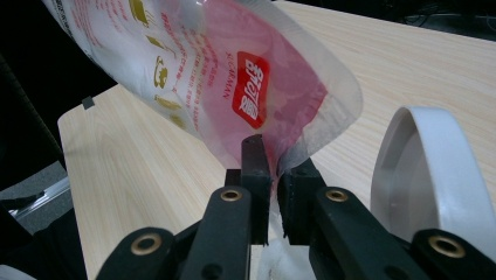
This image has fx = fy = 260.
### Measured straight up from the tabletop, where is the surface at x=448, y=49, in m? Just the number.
0.000

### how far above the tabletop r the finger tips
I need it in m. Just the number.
0.159

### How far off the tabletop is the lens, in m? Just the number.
0.245

